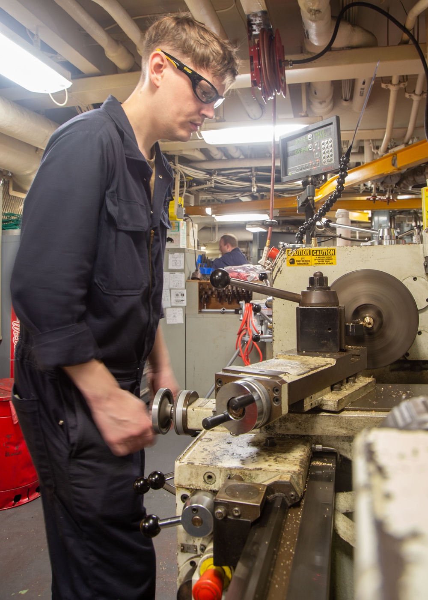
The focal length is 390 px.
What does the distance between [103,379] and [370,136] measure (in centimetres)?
345

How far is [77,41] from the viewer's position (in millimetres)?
2264

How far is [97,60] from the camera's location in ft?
8.38

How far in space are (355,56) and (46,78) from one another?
1664mm

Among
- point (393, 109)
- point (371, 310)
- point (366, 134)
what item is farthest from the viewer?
point (366, 134)

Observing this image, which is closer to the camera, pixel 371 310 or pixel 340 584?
pixel 340 584

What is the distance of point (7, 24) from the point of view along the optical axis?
7.16ft

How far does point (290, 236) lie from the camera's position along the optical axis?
7141 millimetres

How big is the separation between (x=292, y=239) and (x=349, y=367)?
6.60 meters

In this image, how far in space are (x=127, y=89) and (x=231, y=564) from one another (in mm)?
2583

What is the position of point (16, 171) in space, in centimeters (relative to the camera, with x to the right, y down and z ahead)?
(-155, -101, 309)

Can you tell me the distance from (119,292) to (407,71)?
230 cm

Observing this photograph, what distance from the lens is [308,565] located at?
421mm

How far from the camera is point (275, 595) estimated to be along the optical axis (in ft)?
1.27

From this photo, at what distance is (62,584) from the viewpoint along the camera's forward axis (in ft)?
2.58

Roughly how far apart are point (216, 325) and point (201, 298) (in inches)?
12.2

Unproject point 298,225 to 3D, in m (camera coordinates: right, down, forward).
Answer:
(1.59, -1.40, 7.36)

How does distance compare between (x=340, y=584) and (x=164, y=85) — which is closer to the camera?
(x=340, y=584)

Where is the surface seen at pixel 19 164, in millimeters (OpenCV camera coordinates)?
(-1483, -1035, 3006)

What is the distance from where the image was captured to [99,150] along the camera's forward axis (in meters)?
0.73

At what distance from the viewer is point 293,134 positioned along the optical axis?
5.39 feet

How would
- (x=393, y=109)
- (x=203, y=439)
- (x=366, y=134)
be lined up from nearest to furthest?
(x=203, y=439) < (x=393, y=109) < (x=366, y=134)

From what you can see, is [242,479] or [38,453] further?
[38,453]
